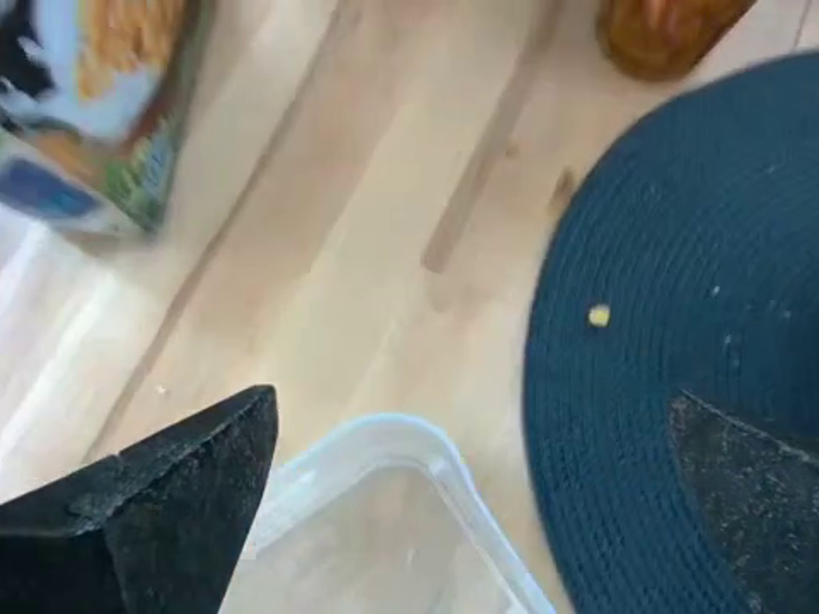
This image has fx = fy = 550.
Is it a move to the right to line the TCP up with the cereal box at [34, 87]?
No.
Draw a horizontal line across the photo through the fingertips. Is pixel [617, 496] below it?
Yes.
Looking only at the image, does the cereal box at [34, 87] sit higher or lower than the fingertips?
Higher.
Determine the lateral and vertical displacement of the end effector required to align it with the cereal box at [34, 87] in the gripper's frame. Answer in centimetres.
left: 13.8, up: 6.3
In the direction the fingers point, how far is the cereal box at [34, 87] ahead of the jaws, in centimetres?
9.6
